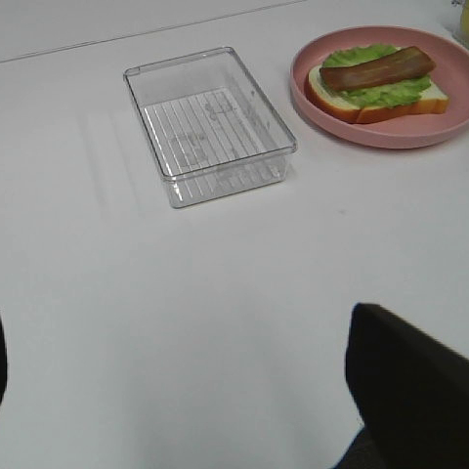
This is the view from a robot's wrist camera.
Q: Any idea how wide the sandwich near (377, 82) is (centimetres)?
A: 13.4 centimetres
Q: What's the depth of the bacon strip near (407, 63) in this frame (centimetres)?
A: 54.4 centimetres
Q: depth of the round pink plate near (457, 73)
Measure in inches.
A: 22.0 inches
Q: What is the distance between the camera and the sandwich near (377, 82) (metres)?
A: 0.534 metres
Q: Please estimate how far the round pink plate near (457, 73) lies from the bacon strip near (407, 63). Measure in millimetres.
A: 66 millimetres
